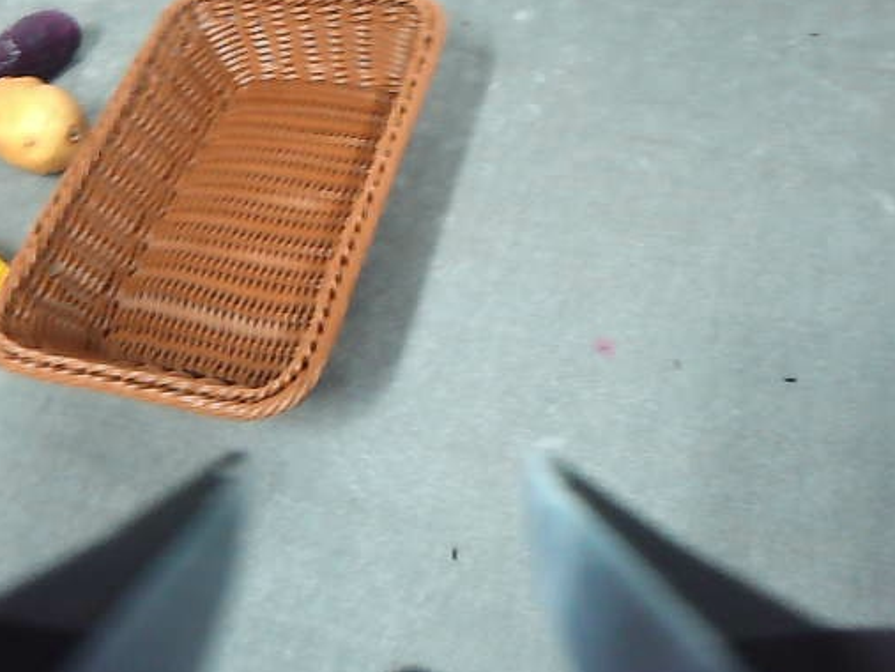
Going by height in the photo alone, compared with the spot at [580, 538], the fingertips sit higher.
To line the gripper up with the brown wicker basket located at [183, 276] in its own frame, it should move 0.130 metres to the left and 0.079 metres down.
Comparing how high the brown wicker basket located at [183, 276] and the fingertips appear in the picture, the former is higher.
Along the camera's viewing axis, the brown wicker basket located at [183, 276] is 0.475 metres out.
